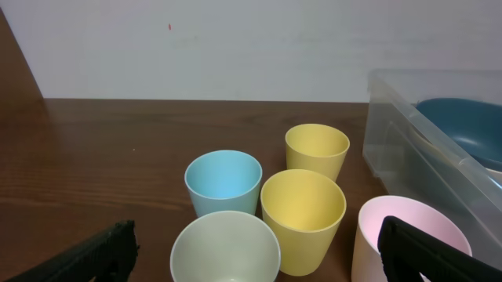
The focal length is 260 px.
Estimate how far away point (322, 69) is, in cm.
56.1
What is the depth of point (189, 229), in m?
0.195
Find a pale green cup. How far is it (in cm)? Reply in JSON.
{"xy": [226, 251], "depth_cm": 21.9}
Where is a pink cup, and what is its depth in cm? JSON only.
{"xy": [425, 222], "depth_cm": 21.6}
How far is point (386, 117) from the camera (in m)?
0.330
